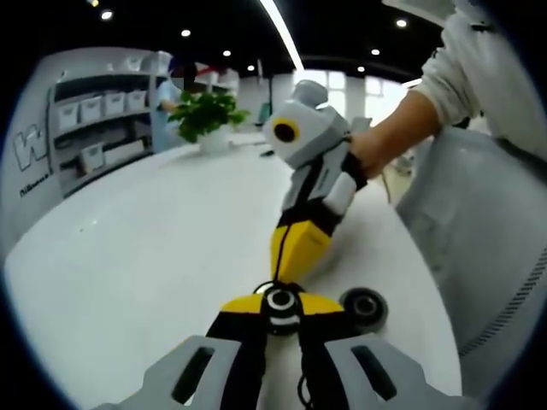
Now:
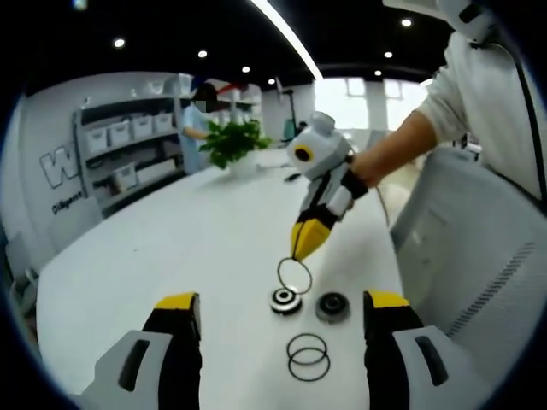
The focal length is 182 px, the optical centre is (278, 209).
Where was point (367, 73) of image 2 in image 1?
[349, 69]
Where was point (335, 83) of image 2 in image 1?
[315, 75]
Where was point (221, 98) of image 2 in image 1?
[198, 80]
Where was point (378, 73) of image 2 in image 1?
[361, 69]
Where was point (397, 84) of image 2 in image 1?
[378, 82]
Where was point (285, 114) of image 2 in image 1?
[262, 98]
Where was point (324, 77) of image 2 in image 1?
[305, 68]
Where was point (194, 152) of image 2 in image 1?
[164, 132]
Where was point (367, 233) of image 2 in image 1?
[372, 213]
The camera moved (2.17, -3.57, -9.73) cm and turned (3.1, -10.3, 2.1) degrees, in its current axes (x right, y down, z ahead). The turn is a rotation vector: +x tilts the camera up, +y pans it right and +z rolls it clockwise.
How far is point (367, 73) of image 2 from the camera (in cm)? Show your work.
Same point in image 1: (349, 69)
Lens distortion: too large to triangulate
Estimated depth ~ 364.3 cm
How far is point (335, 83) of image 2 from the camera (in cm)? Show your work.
Same point in image 1: (315, 75)
Lens distortion: too large to triangulate
Estimated depth ~ 413.3 cm
